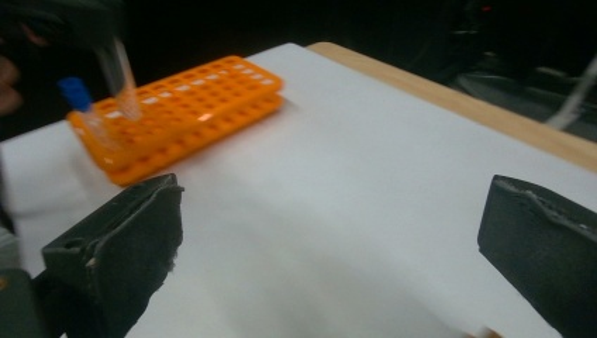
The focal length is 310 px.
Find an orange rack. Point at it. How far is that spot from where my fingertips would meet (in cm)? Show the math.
Where the fingertips would meet: at (322, 186), depth ≈ 11.2 cm
Orange rack: at (196, 106), depth ≈ 37.0 cm
Ahead = object depth - fingertip depth = 37.0 - 11.2 = 25.8 cm
Right of the fingertips ≈ -13.2 cm
Down from the fingertips ≈ -8.2 cm
Distance = sqrt(ahead^2 + right^2 + down^2) = sqrt(25.8^2 + (-13.2)^2 + (-8.2)^2) = 30.1 cm
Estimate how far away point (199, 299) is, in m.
0.244
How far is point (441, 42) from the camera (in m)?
1.454
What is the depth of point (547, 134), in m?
0.414
